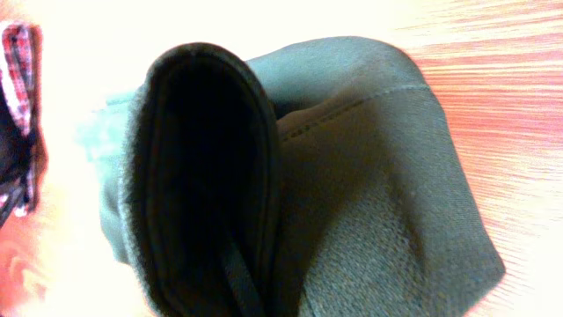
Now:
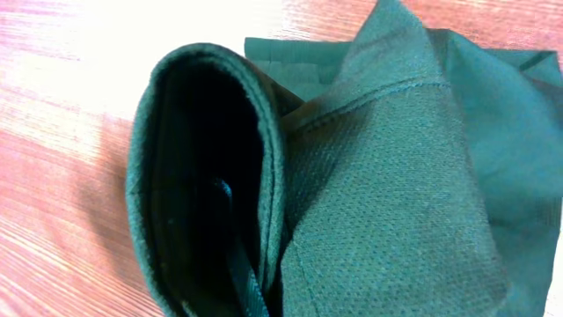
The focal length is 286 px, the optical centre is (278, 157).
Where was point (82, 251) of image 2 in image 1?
[127, 277]
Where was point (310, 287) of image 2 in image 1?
moved
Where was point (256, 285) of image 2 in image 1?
on the gripper
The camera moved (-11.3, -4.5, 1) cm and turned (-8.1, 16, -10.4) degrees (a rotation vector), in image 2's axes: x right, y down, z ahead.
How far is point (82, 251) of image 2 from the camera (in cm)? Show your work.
In image 1: (127, 277)
Lens distortion: small
Without the rotation = (127, 277) rotated by (8.1, -16, 10.4) degrees = (-6, 212)
Parallax in x = -6 - 82 = -88 px
Pixels from centre = -6 - 278 = -284 px
Depth = (focal length * move right - pixels from centre * move ahead) / parallax = (286 * (-11.3) - (-284) * 1) / (-88) = (-3231.8 - (-284)) / (-88) = -2947.8 / (-88) = 33.5 cm
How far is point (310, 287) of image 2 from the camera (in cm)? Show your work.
In image 1: it moved, so can't triangulate
Estimated depth: about 6.9 cm
